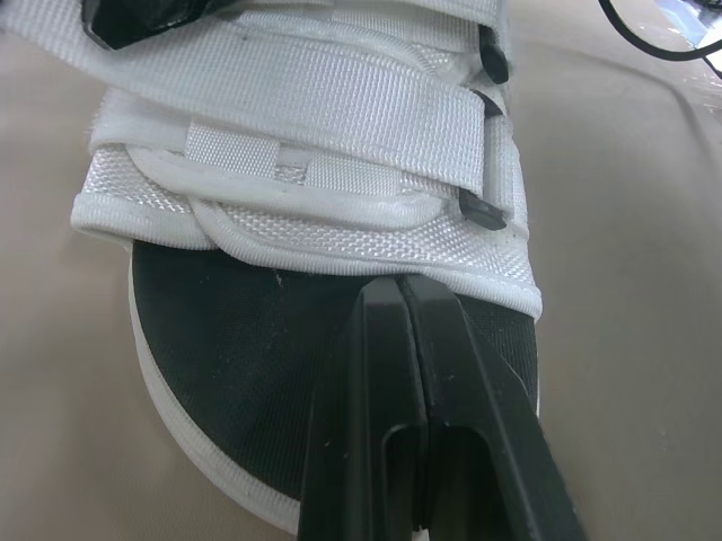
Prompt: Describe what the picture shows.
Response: A close-up shows a sandal-like item with white woven straps and a dark rounded surface lying on a plain greyish-brown surface, with black gripper jaws in front of it and a black cable in the top right corner.

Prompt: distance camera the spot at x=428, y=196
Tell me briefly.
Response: 101 mm from the camera.

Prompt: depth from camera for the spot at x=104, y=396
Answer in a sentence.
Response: It's 104 mm away.

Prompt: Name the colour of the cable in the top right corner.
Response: Black

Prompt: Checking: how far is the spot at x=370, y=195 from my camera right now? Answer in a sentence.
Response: I'd estimate 96 mm.

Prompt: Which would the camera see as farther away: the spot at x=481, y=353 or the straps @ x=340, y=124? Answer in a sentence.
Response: The straps @ x=340, y=124 are the more distant one.

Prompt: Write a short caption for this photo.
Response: A black gripper reaches over a white strapped item with a dark rounded end.

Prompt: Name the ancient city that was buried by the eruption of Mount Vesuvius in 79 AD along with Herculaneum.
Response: The city was Pompeii.

